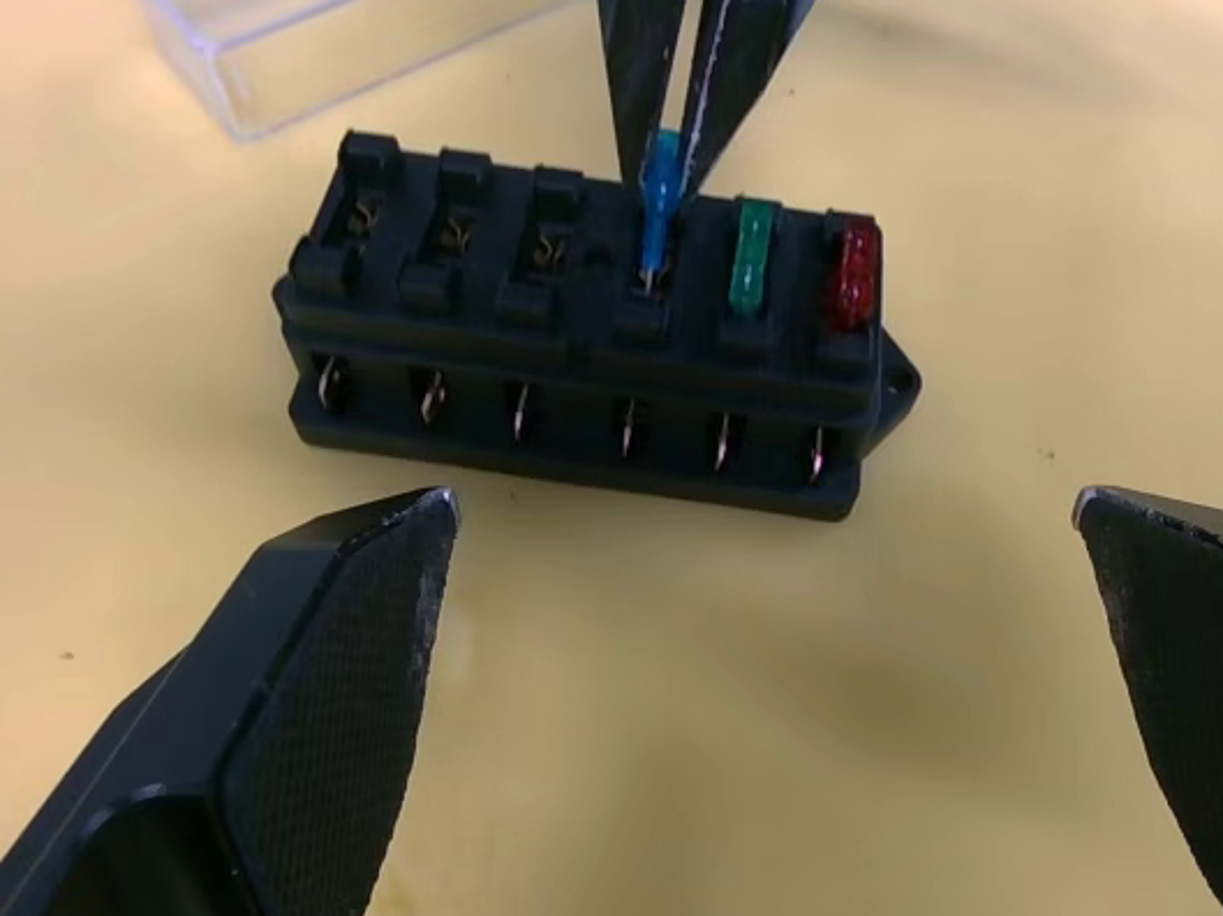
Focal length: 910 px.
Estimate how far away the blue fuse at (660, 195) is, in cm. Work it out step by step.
True span: about 2.2 cm
Opposite edges: (656, 281), (664, 129)
Apparent span = sqrt((664 - 656)^2 + (281 - 129)^2) = 152 px
Distance = focal length * true span / apparent span = 910 * 2.2 / 152 = 13.2 cm
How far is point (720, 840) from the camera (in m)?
0.119
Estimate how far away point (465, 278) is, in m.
0.135
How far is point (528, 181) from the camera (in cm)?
14.3
